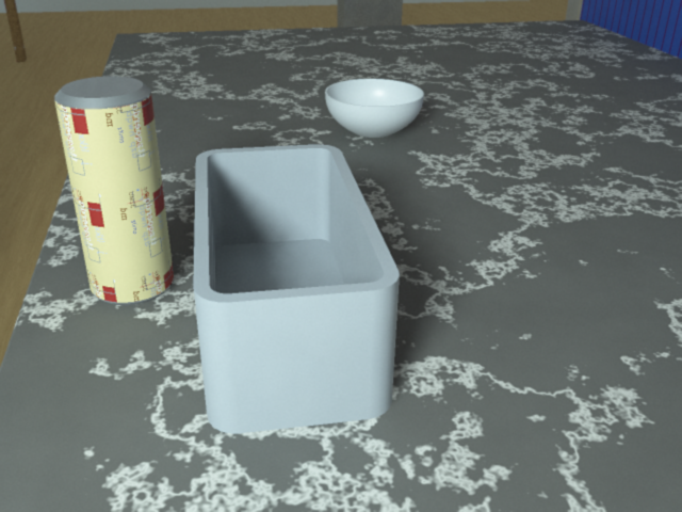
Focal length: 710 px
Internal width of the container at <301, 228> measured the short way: 82 mm
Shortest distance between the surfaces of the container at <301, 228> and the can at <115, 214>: 21 mm
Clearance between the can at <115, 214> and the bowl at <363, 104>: 283 mm
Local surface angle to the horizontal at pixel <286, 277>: 0 deg
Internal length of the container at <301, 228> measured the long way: 179 mm
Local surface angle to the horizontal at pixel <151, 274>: 90 deg
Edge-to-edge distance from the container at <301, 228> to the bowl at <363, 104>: 206 mm
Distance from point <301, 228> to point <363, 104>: 306 mm
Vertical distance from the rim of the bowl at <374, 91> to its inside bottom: 36 mm
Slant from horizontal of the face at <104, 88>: 0 deg
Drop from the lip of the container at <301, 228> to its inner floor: 70 mm
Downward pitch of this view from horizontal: 29 deg
